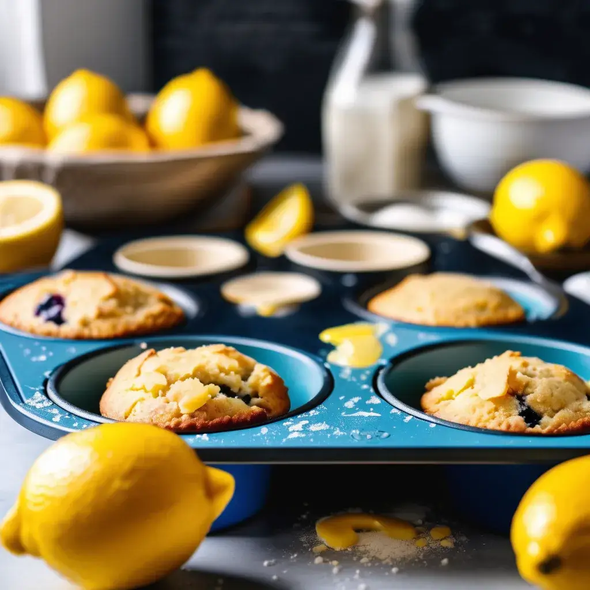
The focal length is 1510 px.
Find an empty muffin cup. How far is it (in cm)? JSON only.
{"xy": [357, 251], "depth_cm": 66.0}
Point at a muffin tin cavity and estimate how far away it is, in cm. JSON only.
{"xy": [106, 364], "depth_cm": 53.6}
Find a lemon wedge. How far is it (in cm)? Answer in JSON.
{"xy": [281, 221], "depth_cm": 68.2}
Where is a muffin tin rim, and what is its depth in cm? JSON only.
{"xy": [211, 339], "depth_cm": 55.2}
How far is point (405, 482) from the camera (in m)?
0.508
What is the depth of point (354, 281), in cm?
60.9
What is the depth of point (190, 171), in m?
0.696
